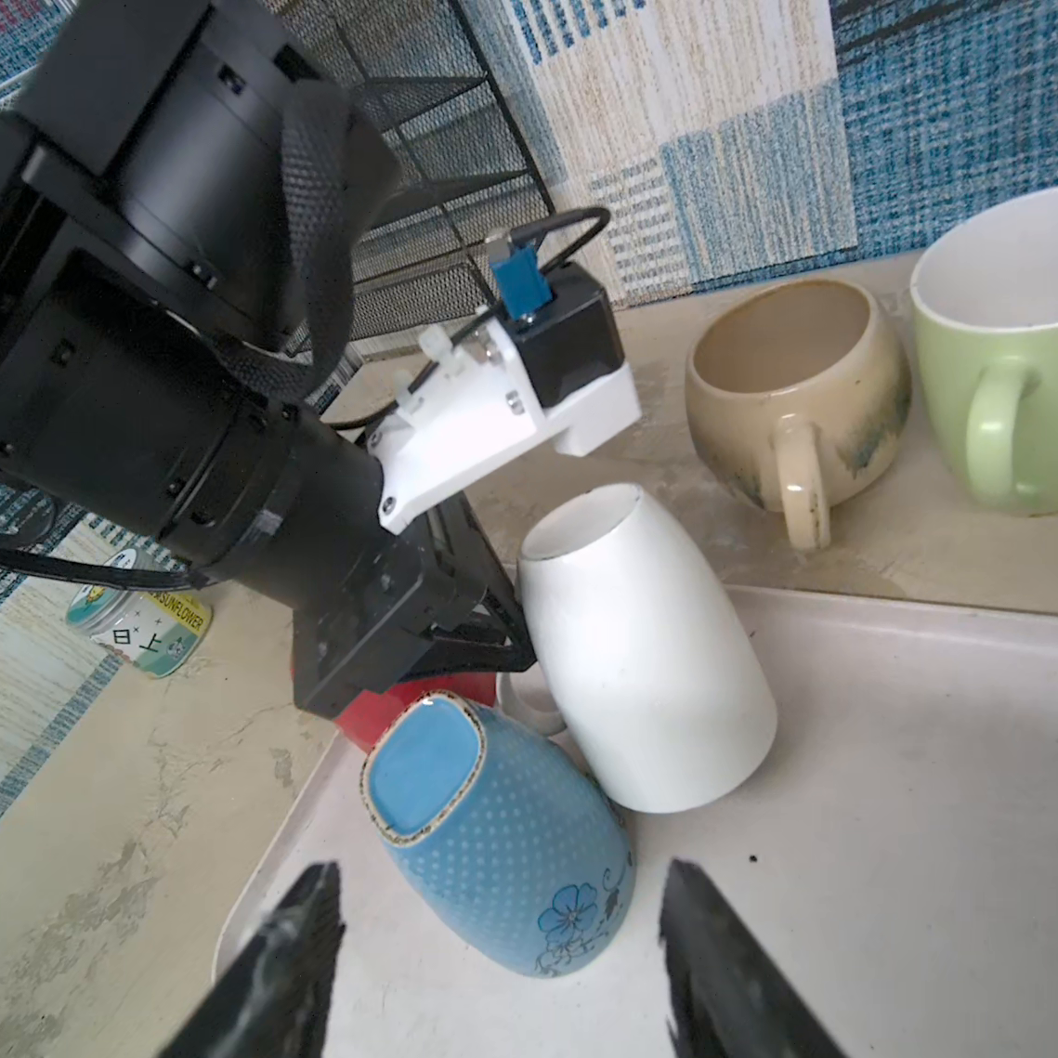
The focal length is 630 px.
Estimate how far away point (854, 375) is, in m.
0.27
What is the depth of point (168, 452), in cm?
17.3
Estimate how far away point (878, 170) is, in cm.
43.8
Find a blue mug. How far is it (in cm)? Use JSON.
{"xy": [489, 830], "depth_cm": 21.4}
